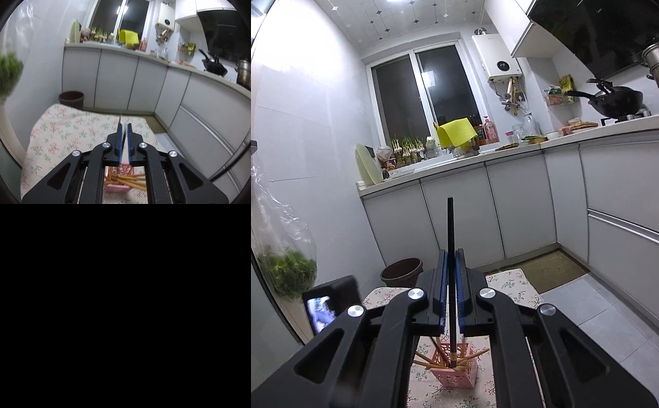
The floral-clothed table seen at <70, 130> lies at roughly 38.9 cm from the camera.
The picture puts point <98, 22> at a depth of 115.4 cm.
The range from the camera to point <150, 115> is 134.0 cm.
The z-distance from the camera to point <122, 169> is 22.4 cm.
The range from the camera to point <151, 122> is 119.6 cm.
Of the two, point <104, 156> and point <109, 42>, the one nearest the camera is point <104, 156>.
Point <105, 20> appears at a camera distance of 115.8 cm.
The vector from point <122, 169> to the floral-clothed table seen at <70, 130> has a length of 30.4 cm.
